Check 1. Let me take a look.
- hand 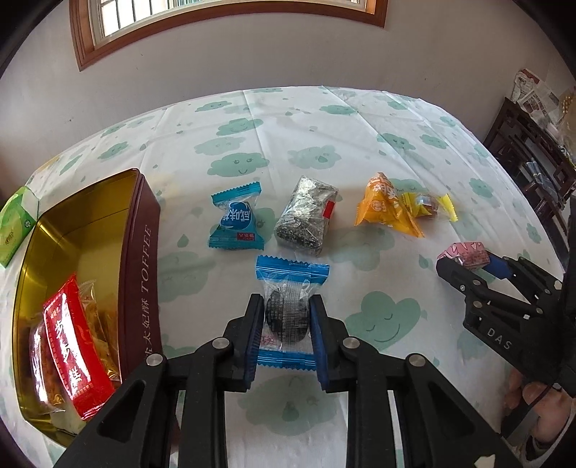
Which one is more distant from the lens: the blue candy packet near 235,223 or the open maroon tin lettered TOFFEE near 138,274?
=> The blue candy packet is further.
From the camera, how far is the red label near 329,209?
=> About 16.7 centimeters.
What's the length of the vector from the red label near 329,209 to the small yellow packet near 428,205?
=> Approximately 10.9 centimeters.
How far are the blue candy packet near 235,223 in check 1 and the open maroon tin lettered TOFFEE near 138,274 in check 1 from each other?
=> It comes to 8.3 centimeters.
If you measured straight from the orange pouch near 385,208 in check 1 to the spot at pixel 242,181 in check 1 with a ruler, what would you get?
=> I get 14.3 centimeters.
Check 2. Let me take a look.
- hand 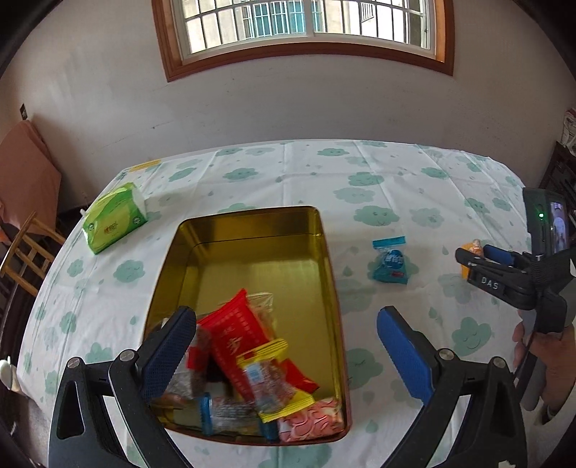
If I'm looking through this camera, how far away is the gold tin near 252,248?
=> Somewhere near 28.0 centimeters.
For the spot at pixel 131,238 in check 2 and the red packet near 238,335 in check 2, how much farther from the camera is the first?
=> It's 15.5 centimeters farther away.
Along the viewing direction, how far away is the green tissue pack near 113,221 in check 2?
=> Close to 30.2 centimeters.
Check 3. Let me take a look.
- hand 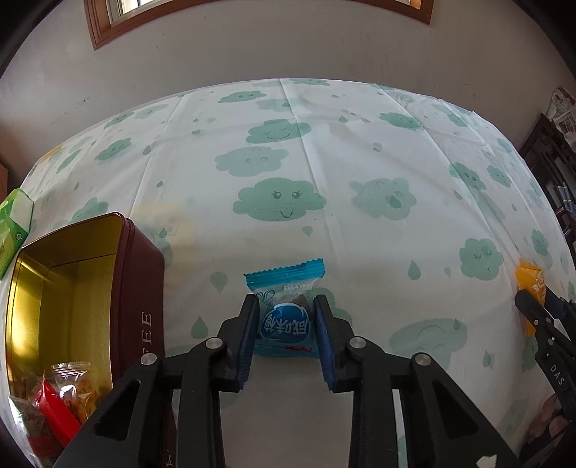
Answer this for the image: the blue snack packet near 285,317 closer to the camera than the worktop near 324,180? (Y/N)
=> Y
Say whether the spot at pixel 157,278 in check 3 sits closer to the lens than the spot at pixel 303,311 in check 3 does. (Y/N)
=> N
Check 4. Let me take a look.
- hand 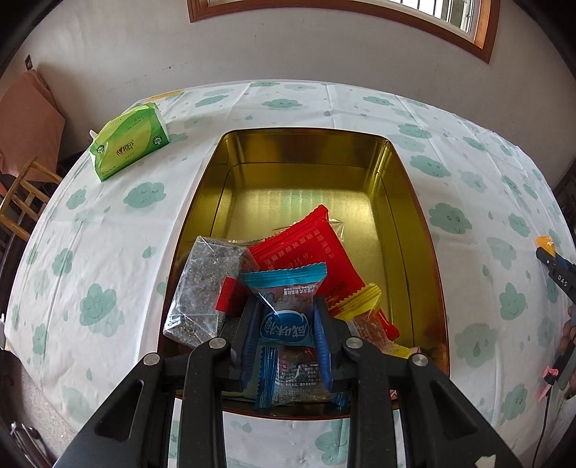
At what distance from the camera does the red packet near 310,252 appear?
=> It's roughly 13.7 centimeters from the lens.
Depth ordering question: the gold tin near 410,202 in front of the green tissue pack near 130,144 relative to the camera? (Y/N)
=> Y
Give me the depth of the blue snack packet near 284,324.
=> Estimated at 10.4 centimeters.
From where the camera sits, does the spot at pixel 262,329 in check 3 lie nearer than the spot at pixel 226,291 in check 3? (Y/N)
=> Y
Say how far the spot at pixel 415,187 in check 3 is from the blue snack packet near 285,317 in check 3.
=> 17.0 centimeters
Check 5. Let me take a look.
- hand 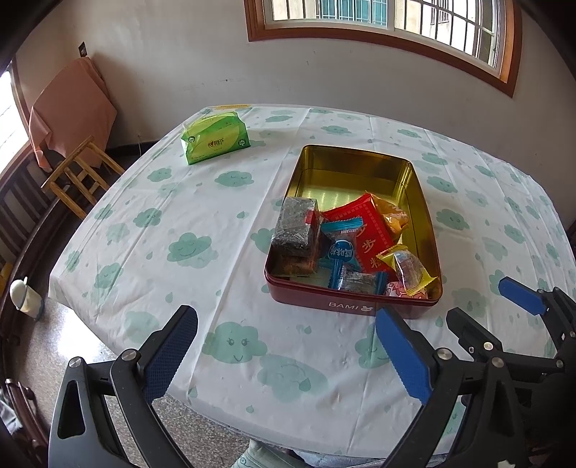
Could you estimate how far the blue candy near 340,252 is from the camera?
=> Roughly 20.6 centimeters from the viewpoint.
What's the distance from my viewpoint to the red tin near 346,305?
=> About 19.9 centimeters from the camera.
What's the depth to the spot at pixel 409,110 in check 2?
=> Close to 89.2 centimeters.
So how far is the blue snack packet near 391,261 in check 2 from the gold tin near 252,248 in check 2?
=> roughly 16.8 centimeters
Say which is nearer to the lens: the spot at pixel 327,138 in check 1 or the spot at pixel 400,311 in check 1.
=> The spot at pixel 400,311 in check 1 is closest.
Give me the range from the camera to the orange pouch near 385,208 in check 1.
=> Depth: 16.2 centimeters.
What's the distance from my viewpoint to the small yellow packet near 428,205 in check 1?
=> I'd estimate 18.3 centimeters.
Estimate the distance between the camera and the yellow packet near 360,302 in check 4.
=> It's roughly 12.9 centimeters from the lens.
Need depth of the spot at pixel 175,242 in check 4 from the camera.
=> About 19.6 centimeters from the camera.
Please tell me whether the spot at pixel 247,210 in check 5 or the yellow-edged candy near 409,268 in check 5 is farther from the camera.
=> Looks like the spot at pixel 247,210 in check 5.
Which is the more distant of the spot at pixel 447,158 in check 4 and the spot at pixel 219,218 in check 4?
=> My answer is the spot at pixel 447,158 in check 4.
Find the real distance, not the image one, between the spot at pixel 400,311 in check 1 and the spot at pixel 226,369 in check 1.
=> I get 13.9 centimeters.
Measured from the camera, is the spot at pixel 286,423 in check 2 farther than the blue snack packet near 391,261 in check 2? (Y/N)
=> N
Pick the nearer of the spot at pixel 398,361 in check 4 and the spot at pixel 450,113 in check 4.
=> Pretty sure it's the spot at pixel 398,361 in check 4.
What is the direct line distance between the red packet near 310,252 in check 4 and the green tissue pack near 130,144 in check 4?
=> Roughly 30.7 centimeters in a straight line.
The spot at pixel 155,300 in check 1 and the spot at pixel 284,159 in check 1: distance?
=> Straight line: 19.7 centimeters.
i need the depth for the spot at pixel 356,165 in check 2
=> The spot at pixel 356,165 in check 2 sits about 39.9 centimeters away.
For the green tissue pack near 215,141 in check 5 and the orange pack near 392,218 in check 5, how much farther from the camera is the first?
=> It's 15.1 centimeters deeper.
